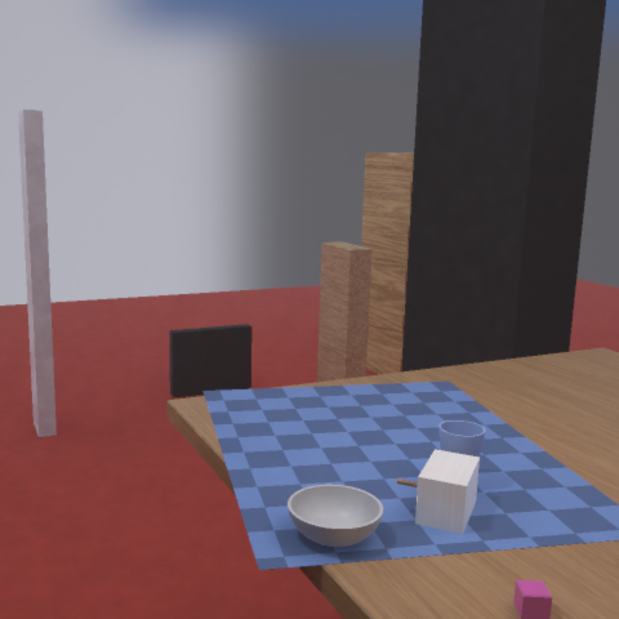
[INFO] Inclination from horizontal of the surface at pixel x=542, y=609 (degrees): 90
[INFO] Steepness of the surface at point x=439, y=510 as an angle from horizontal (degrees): 90
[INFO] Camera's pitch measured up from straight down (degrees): 78
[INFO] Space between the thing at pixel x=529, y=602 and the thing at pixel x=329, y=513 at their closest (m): 0.13
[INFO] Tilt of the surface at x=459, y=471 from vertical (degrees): 90
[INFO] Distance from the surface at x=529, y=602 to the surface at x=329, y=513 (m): 0.21
